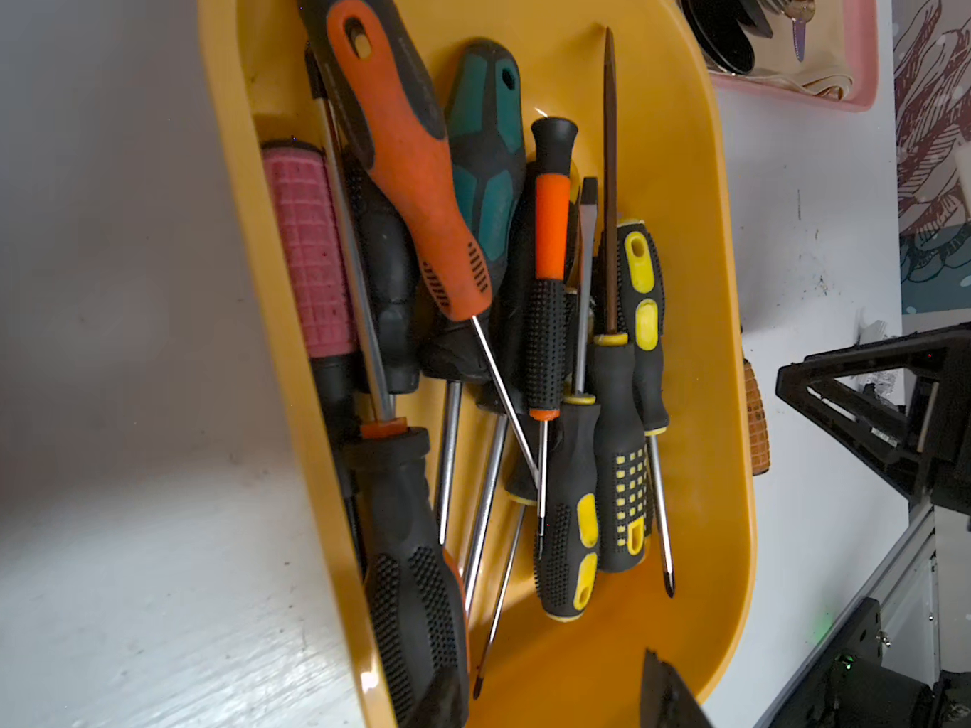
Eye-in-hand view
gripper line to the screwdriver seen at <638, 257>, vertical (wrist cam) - 5.4 cm up
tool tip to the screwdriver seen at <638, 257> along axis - 13.2 cm
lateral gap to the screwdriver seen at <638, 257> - 3.4 cm to the right
